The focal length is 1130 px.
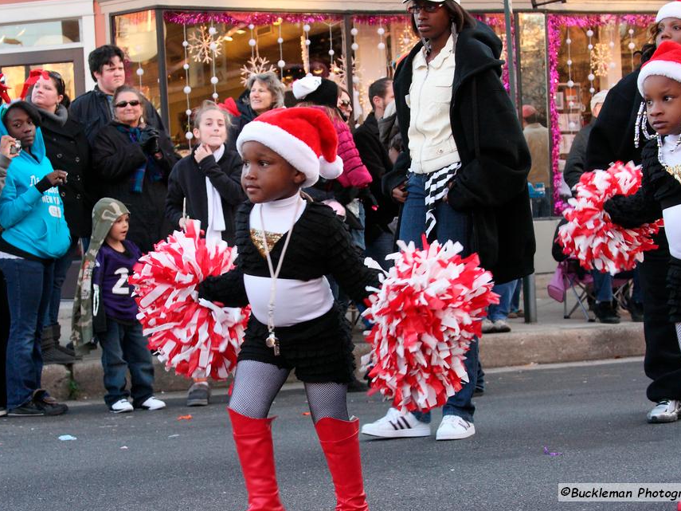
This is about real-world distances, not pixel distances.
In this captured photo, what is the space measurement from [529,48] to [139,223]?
680cm

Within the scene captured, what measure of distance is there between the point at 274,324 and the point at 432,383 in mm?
606

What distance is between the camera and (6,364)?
725 cm

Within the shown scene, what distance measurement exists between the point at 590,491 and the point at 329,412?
132 centimetres

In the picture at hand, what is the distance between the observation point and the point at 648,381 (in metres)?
7.68

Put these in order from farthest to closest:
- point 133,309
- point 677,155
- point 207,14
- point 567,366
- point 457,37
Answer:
point 207,14 > point 567,366 > point 133,309 > point 457,37 > point 677,155

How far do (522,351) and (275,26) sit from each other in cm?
529

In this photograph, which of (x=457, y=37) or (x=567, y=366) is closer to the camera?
(x=457, y=37)

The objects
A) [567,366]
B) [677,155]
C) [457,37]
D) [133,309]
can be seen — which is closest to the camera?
[677,155]

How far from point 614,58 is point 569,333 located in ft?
19.0

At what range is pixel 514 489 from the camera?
186 inches

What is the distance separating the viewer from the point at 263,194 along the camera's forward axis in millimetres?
4126

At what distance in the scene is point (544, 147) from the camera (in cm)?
1338

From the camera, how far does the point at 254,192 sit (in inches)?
162

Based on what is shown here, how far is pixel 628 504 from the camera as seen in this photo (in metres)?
4.51

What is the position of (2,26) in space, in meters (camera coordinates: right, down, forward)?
(-3.71, -2.51, 12.39)

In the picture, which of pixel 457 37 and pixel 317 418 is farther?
pixel 457 37

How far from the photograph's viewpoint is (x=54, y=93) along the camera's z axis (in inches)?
325

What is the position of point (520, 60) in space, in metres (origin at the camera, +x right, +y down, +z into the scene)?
(2.12, -2.30, 13.38)

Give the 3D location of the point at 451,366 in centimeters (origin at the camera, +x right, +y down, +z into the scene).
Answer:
(39, 39, 395)

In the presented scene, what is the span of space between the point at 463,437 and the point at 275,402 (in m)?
2.06

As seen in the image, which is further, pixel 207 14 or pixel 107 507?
pixel 207 14

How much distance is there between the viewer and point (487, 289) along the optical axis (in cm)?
398
